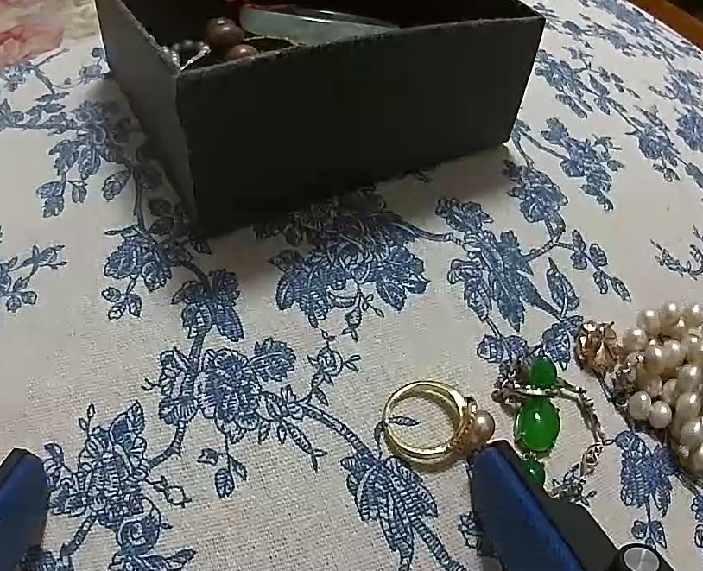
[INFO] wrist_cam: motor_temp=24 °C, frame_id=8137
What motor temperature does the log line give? The log line gives a motor temperature of 24 °C.
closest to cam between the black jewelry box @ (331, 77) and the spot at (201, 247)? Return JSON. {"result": "black jewelry box @ (331, 77)"}
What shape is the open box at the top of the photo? The open box is rectangular.
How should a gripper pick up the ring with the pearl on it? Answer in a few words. Gently, by the metal band.
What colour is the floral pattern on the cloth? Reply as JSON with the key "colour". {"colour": "blue"}
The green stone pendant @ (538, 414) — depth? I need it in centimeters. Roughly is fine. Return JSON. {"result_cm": 13}
